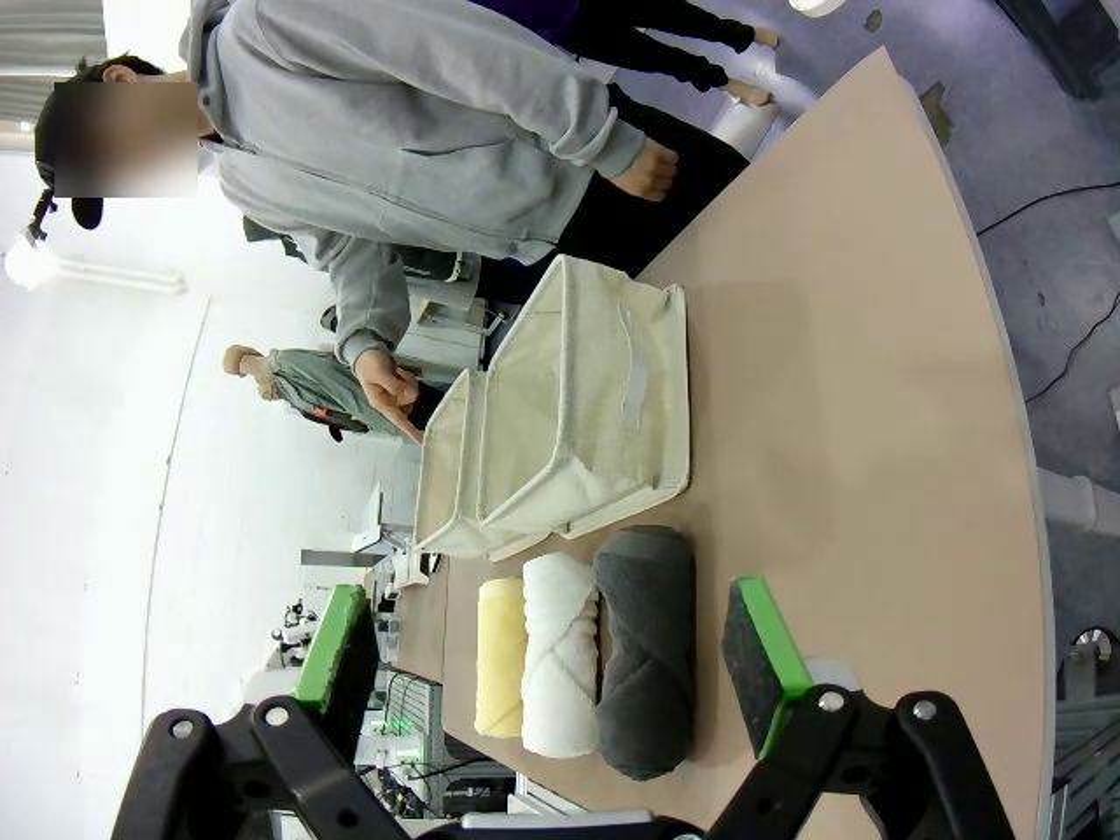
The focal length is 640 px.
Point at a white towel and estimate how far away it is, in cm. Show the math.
Position in the image: (562, 595)
Opposite edges: (525, 655), (597, 655)
Apparent size = 597 − 525 = 72 px
Real size ≈ 7.4 cm
Distance from the camera = focal length × real size / apparent size = 640 × 7.4 / 72 = 65.8 cm
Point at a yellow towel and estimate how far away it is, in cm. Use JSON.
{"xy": [503, 637], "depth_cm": 79.6}
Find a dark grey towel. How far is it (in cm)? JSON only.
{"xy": [643, 567], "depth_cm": 50.8}
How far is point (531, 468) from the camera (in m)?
0.789
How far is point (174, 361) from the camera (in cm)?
536.7
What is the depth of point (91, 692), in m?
3.601
